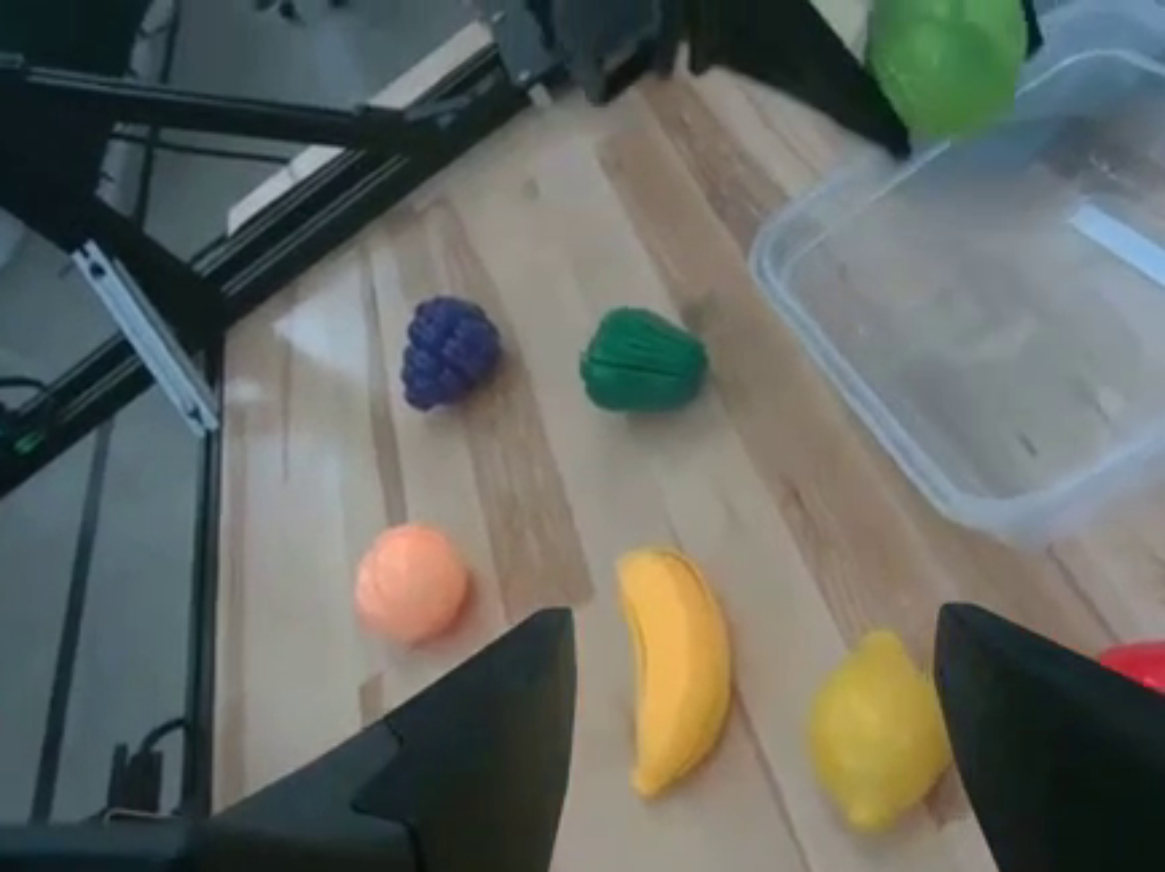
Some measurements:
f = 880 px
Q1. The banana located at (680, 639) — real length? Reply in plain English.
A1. Maybe 8.4 centimetres.

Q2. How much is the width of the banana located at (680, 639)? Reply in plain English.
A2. Around 3.3 centimetres, I'd say.

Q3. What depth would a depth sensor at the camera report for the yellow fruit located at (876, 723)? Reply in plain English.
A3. The camera is 26.1 centimetres from the yellow fruit located at (876, 723).

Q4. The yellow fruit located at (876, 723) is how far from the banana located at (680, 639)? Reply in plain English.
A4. Approximately 8.2 centimetres.

